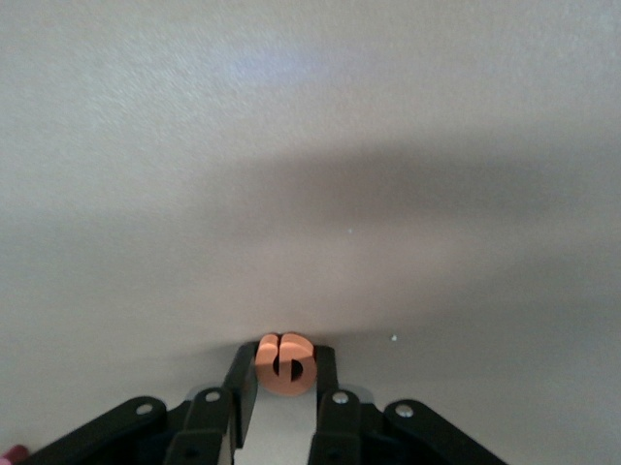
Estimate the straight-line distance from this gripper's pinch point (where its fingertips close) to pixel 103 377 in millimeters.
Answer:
83

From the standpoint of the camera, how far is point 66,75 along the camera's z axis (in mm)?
135

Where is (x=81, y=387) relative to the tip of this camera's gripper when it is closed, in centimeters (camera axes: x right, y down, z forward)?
(-9.3, 0.9, 0.4)

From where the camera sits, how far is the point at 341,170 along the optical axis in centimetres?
13.9

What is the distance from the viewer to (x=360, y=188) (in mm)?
140

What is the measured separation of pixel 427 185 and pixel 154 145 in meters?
0.102

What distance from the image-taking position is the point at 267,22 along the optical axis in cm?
12.7

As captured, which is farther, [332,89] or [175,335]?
[175,335]

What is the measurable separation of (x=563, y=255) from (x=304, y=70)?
120mm

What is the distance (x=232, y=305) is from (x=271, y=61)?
9.5cm

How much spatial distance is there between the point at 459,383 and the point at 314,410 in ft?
0.209

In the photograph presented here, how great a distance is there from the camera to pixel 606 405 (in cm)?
15.9

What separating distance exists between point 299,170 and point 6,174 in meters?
0.114

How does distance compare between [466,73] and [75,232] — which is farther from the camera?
[75,232]

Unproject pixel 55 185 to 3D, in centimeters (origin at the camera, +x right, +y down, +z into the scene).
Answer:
(-10.0, -1.9, 14.5)

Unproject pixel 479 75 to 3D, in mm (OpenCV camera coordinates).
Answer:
(58, -55, 129)

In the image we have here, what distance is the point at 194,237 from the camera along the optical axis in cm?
14.8

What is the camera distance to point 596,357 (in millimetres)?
154

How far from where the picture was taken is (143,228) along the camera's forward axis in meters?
0.148

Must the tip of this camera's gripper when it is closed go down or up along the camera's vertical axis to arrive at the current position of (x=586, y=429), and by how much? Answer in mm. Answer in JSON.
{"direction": "down", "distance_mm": 26}

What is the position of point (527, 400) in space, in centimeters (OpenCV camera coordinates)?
(9.2, 7.2, 16.0)

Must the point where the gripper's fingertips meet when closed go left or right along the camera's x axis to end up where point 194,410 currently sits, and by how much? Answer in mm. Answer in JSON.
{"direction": "left", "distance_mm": 25}

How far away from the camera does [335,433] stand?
9.5 cm

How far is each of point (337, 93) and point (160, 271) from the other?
0.098 m
